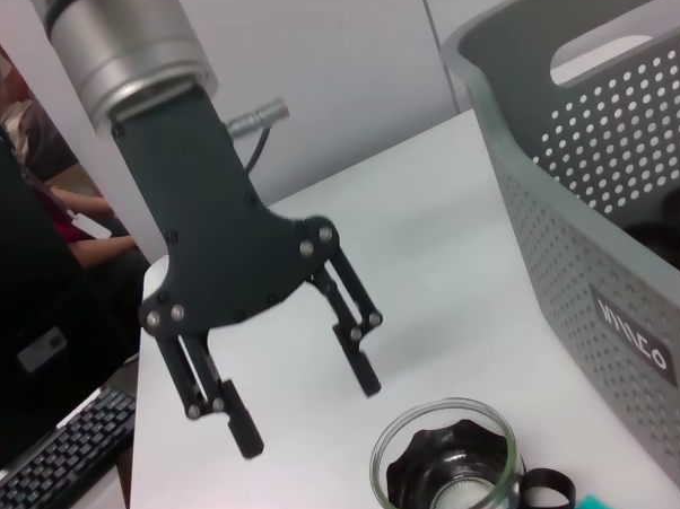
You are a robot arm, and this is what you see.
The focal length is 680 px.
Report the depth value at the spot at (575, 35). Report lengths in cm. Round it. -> 41 cm
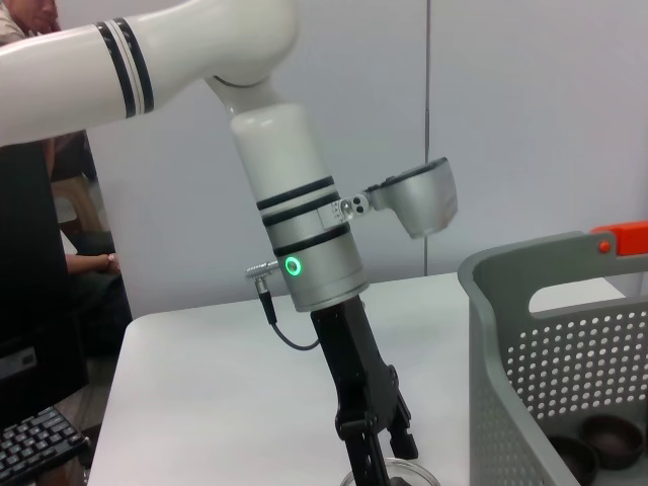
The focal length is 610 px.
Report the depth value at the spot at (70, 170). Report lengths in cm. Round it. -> 234 cm
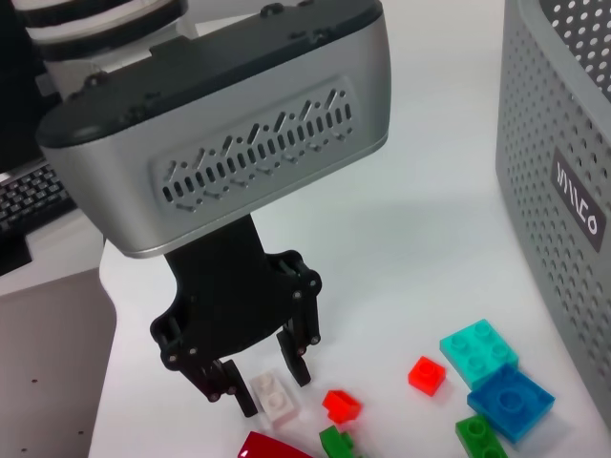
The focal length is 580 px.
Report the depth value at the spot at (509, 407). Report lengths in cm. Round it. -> 30 cm
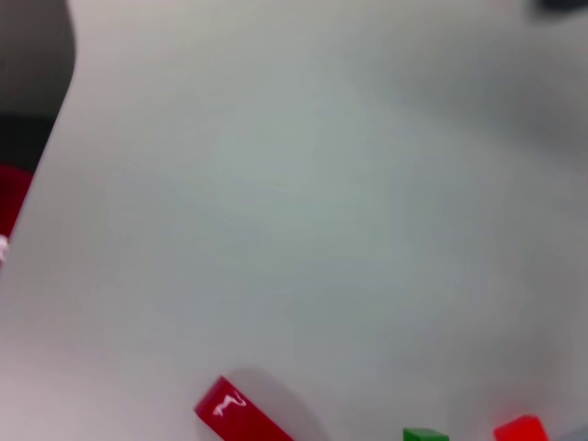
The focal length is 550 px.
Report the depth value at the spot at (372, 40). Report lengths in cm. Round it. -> 24 cm
